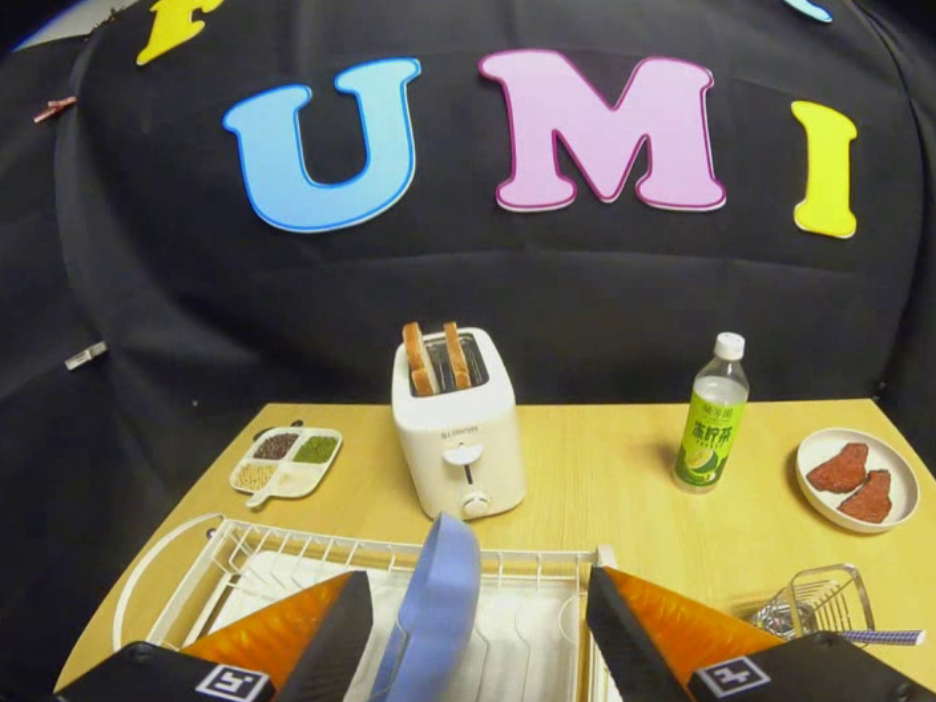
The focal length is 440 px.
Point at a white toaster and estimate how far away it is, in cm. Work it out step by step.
Position in the image: (456, 426)
Edge pixels: (399, 439), (515, 412)
Span in pixels = sqrt((515 - 399)^2 + (439 - 412)^2) = 119 px
Physical span: about 11.7 cm
Depth = focal length * physical span / span in pixels = 440 * 11.7 / 119 = 43.3 cm
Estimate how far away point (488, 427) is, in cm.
41.2
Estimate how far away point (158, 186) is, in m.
0.51
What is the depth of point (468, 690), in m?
0.29
